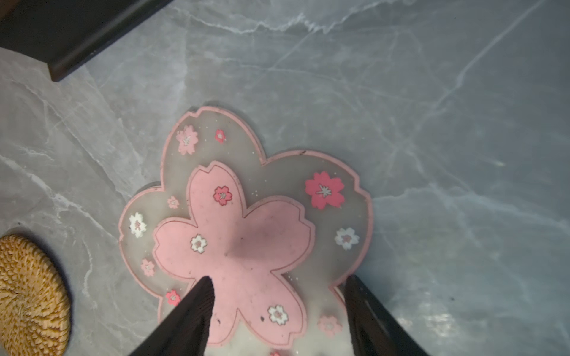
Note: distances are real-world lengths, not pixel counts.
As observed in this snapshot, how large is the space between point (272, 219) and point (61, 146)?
0.167 m

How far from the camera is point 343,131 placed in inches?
3.68

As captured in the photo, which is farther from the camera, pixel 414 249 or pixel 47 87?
pixel 47 87

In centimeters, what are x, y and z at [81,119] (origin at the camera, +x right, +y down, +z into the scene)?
(-13.8, -3.5, 14.0)

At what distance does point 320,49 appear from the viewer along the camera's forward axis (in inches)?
3.71

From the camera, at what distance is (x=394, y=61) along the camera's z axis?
0.086 m

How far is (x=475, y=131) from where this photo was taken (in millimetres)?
80

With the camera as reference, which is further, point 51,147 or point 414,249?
point 51,147

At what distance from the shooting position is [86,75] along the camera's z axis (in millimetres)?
136

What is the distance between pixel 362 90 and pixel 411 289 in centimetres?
8.6

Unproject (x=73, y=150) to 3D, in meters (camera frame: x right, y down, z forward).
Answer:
(-0.147, -0.015, 0.144)

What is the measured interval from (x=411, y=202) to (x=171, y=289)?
14.4 centimetres

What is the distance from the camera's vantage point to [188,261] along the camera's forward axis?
4.78 inches

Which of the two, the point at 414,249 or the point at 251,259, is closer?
the point at 414,249

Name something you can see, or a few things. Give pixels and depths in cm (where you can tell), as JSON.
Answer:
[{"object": "rattan coaster", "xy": [27, 296]}, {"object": "pink flower coaster", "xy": [246, 240], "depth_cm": 11.0}, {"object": "grey marbled table", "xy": [432, 123], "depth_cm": 8.4}]

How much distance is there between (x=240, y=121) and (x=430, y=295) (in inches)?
4.63

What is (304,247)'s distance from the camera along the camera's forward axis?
0.332ft

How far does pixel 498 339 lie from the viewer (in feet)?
0.269
